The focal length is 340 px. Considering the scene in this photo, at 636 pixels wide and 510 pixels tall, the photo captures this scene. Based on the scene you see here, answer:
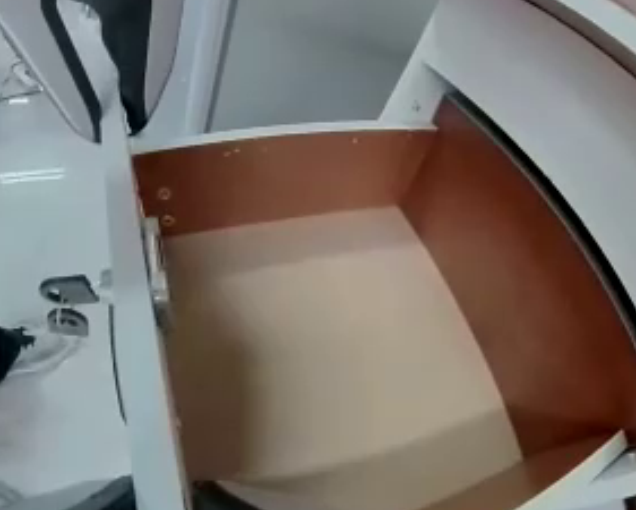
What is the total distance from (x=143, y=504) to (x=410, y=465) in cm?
21.1

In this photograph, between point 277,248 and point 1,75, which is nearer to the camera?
point 277,248

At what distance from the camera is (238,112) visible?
0.66 metres

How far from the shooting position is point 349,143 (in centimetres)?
29.8

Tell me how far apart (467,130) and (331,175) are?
0.389 feet

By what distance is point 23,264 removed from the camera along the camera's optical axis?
59.0 centimetres

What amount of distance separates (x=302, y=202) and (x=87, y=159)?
2.953 ft

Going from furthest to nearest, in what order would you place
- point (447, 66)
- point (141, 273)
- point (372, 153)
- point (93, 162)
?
point (93, 162) > point (372, 153) > point (447, 66) > point (141, 273)

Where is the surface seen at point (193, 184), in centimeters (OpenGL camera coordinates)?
(-9.2, 5.7, -25.2)

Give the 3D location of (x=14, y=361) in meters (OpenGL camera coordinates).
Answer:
(-0.571, -0.198, -0.456)

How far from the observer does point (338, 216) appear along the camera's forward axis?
1.134 feet

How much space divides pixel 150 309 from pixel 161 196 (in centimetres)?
16.1

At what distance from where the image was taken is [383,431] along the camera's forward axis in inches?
9.53

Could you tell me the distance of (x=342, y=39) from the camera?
0.65 m

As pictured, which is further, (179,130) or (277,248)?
(179,130)

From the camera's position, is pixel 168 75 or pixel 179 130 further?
pixel 179 130

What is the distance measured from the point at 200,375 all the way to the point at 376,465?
0.471 feet

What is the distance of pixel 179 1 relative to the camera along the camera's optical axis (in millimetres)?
157

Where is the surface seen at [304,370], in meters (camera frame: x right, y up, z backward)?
(-0.007, -0.085, -0.253)

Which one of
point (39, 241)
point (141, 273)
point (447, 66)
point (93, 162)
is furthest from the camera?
point (93, 162)

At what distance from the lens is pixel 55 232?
0.68m

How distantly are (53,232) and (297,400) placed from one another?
0.79 metres

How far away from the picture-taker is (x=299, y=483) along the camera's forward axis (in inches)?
7.98
